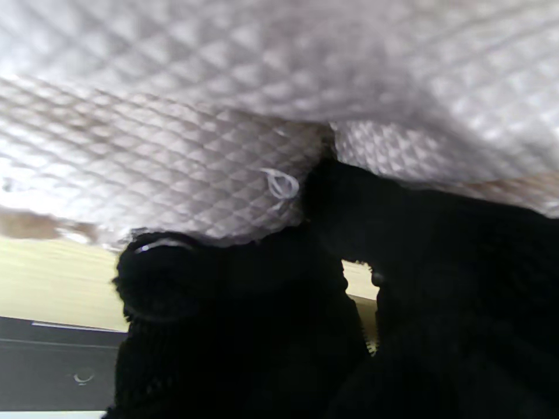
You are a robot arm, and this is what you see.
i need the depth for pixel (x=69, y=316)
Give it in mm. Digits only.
366
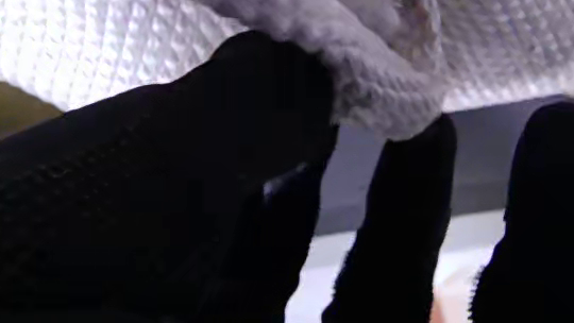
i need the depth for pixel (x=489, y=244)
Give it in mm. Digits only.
441
